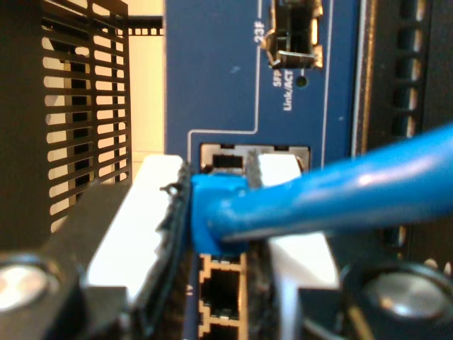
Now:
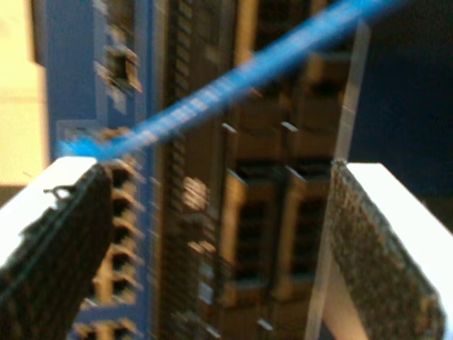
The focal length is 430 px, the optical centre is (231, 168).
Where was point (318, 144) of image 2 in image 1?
out of view
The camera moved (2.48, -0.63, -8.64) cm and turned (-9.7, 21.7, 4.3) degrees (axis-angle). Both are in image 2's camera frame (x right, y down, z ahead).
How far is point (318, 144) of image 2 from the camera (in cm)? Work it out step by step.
Same point in image 1: out of view, so can't triangulate
Estimated depth: about 19.7 cm
